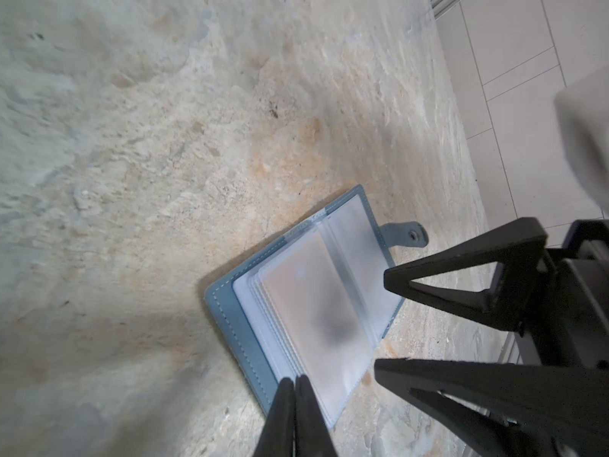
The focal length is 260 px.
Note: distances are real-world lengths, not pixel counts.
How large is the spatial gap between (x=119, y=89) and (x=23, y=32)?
31 mm

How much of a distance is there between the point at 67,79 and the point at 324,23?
23.0 cm

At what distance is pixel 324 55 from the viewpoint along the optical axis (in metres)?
0.243

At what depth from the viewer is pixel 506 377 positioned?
0.089 metres

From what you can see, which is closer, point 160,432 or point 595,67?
point 160,432

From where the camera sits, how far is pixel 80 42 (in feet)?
0.345

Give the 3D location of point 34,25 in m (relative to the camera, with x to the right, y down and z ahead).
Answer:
(-0.102, -0.071, 0.096)

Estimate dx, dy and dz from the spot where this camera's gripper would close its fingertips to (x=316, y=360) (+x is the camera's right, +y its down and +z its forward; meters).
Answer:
(0.012, 0.016, 0.053)

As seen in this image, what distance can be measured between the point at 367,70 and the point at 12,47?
296 mm

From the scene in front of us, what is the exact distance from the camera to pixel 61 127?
94mm

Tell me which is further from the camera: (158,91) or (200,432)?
(158,91)

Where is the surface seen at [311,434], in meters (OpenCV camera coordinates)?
(0.002, 0.048, 0.062)

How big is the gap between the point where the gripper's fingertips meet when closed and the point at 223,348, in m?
0.042

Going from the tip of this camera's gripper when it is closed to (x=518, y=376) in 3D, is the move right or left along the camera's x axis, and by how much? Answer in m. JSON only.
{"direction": "right", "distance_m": 0.078}

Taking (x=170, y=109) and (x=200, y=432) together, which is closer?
(x=200, y=432)

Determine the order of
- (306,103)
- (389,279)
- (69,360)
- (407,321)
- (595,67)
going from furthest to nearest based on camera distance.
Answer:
(595,67), (407,321), (306,103), (389,279), (69,360)

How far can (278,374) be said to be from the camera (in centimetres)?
12.6

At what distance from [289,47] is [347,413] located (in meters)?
0.252

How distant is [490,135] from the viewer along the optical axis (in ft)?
2.100

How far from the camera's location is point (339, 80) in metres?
0.252

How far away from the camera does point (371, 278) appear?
19.9 cm

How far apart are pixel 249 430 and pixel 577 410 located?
0.120 m

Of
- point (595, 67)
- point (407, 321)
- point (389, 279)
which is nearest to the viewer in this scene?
point (389, 279)

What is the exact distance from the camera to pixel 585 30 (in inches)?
21.10

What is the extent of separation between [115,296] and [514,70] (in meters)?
0.819

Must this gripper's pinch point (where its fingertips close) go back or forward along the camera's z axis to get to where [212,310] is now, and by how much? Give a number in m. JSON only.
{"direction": "forward", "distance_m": 0.022}

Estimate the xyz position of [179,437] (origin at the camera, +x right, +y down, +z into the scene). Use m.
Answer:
(-0.050, 0.078, 0.096)
